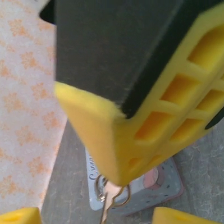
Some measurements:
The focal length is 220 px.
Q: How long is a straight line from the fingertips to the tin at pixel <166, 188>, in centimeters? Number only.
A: 23.3
